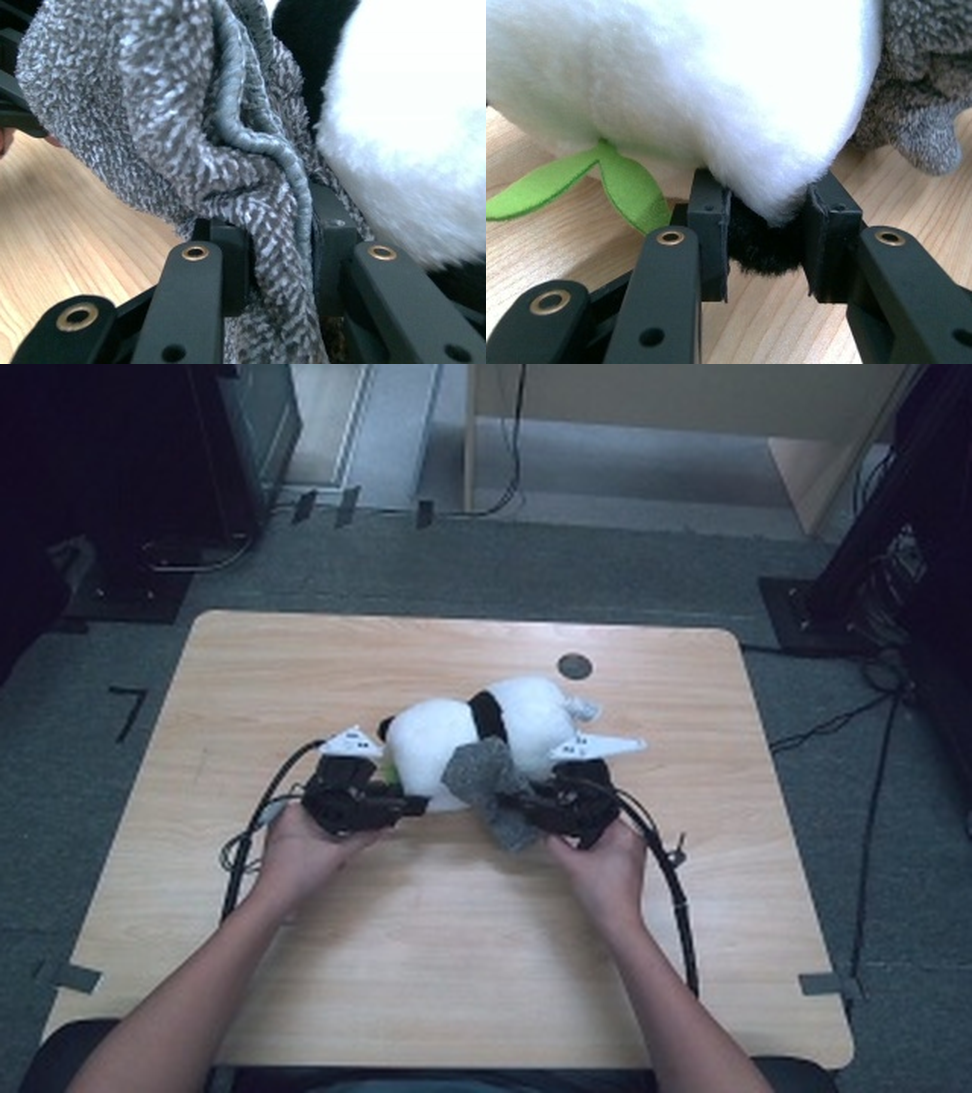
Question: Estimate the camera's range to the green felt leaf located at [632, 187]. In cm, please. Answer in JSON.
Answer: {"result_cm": 10.1}

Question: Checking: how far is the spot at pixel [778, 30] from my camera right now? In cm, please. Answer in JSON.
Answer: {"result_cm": 8.1}

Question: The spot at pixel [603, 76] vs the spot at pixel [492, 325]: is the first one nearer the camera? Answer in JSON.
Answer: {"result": true}

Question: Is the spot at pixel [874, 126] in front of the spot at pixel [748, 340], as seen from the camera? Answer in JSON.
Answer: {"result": false}

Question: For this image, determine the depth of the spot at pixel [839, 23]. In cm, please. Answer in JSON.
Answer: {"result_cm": 9.0}

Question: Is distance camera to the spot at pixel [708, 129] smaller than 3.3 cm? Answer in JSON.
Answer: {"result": false}

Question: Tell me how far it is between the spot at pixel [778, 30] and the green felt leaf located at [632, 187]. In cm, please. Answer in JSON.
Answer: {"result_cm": 6.1}

